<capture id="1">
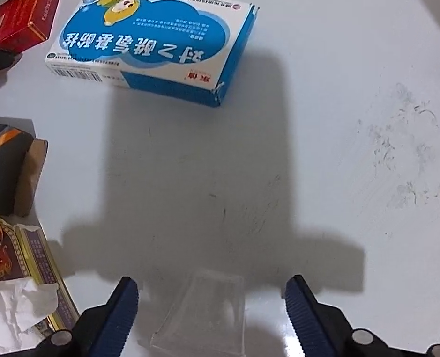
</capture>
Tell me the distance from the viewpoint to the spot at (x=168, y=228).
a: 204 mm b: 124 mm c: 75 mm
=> b
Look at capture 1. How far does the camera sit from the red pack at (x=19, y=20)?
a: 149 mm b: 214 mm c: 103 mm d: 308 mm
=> a
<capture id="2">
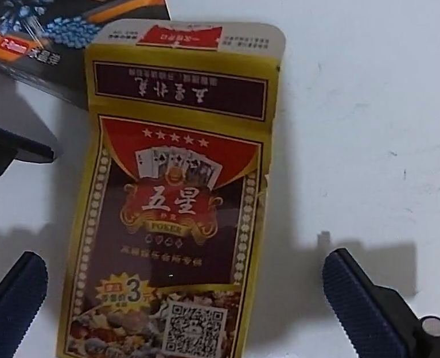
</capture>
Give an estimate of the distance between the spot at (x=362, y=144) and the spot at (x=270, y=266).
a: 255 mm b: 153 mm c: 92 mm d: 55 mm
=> d
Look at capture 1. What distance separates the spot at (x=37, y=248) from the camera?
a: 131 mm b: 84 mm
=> a
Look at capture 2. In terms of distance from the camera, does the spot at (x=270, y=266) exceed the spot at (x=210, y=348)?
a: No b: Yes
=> b
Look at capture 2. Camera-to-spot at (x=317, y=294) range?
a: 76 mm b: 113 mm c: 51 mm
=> b
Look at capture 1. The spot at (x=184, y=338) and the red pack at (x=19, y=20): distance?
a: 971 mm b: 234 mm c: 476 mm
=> b
